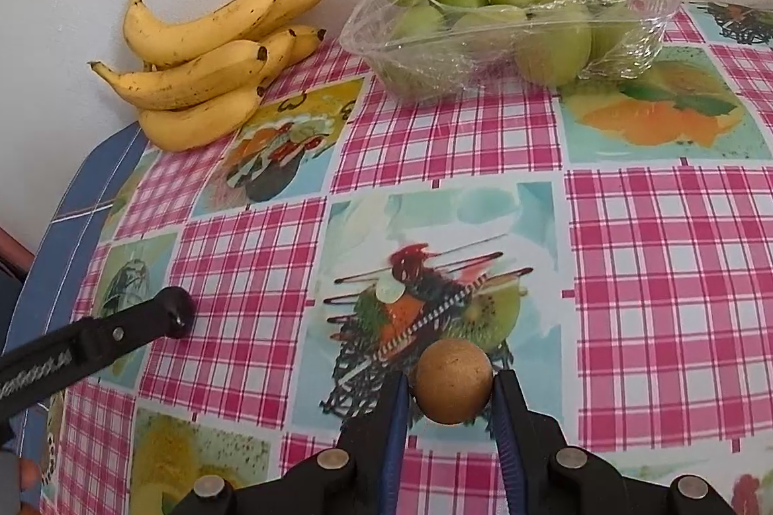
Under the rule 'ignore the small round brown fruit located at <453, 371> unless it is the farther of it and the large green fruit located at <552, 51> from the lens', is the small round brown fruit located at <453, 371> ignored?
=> Yes.
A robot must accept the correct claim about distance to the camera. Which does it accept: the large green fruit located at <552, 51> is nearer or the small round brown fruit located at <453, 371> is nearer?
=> The small round brown fruit is nearer.
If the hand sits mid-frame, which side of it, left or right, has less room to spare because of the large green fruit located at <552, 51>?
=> Right.
